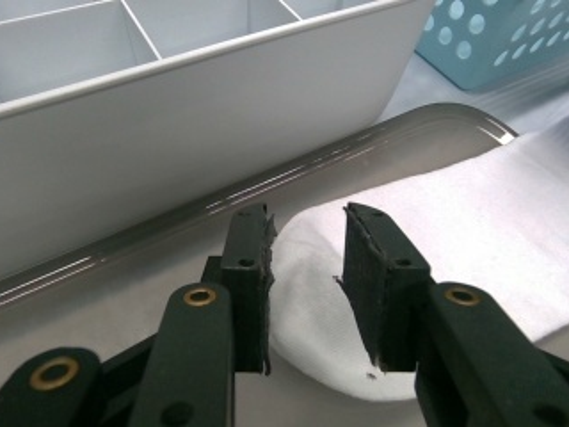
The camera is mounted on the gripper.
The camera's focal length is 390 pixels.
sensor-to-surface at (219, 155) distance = 14.9 cm
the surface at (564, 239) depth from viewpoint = 16.9 cm
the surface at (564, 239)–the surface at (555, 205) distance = 1.8 cm
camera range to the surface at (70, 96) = 9.4 cm
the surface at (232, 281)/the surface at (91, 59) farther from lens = the surface at (91, 59)
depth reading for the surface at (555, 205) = 17.9 cm
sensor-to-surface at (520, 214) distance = 17.4 cm
